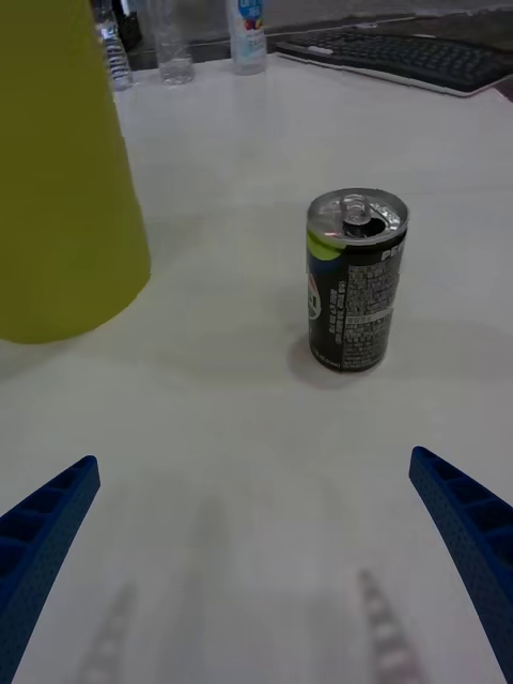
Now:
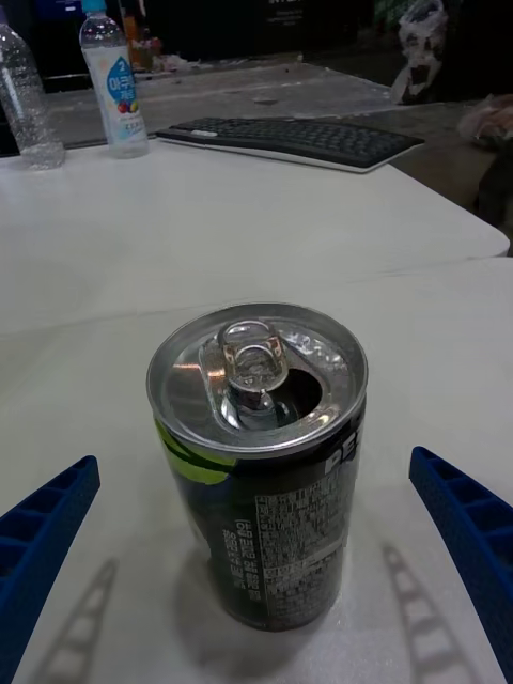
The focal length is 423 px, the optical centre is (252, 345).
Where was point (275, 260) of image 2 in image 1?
[370, 174]
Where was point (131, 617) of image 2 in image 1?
[267, 360]
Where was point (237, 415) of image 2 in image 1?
[346, 232]
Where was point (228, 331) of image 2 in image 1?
[344, 199]
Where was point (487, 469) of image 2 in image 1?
[491, 318]
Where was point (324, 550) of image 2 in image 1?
[377, 314]
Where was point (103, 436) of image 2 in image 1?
[245, 279]
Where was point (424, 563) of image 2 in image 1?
[435, 356]
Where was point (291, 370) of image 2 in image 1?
[372, 218]
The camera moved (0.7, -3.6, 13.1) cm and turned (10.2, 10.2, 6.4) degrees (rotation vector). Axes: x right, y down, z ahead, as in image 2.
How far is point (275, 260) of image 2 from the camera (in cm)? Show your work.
In image 1: (370, 174)
Lens distortion: small
With the camera's turn undone = (370, 174) rotated by (-10.2, -10.2, -6.4) degrees = (274, 253)
Shift in y = 253 - 260 = -7 px, too small to triangulate
Estimated depth ≈ 36.2 cm
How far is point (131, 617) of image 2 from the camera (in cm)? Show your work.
In image 1: (267, 360)
Lens distortion: too large to triangulate
Estimated depth ≈ 15.3 cm
